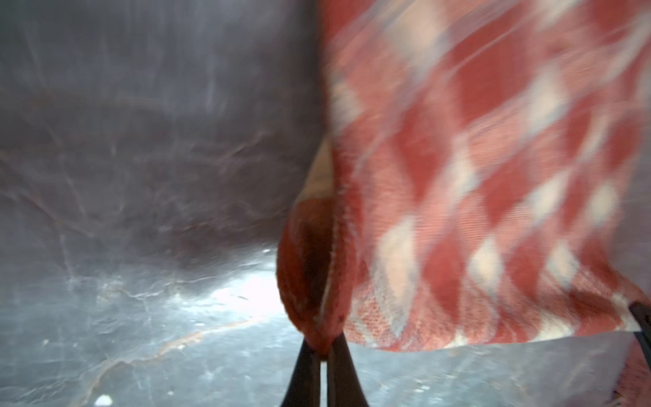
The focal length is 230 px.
Point column 255, row 26 is it farther from camera than point column 580, row 21? Write 1 for yes and 0 for no. -> 0
Is point column 198, row 251 less than 5 centimetres from the camera? Write 1 for yes and 0 for no. -> 0
Is point column 494, row 18 set back farther from the camera than point column 165, row 290? Write 1 for yes and 0 for no. -> 1
